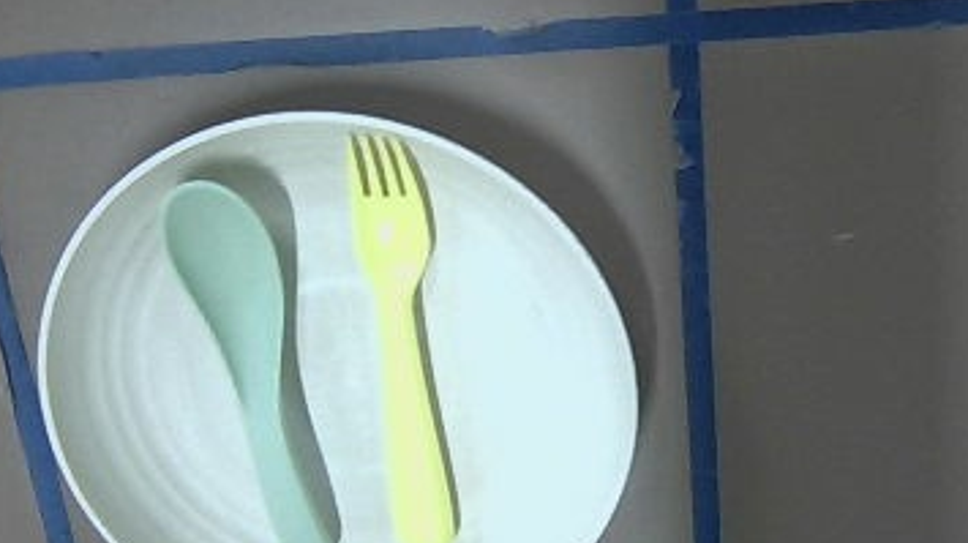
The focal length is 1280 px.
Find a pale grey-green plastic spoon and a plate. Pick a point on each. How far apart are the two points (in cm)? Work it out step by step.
Pale grey-green plastic spoon: at (219, 241), depth: about 42.3 cm
Plate: at (527, 336), depth: about 43.8 cm
Gap across the image: about 10.6 cm
Depth gap = 43.8 - 42.3 = 1.5 cm
Straight-line distance = sqrt(gap across the image^2 + depth gap^2) = sqrt(10.6^2 + 1.5^2) = 10.7 cm
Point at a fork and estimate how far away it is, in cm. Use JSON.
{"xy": [388, 197], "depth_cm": 41.1}
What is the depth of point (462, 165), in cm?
40.7
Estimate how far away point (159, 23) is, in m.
0.40
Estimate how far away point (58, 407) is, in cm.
43.4
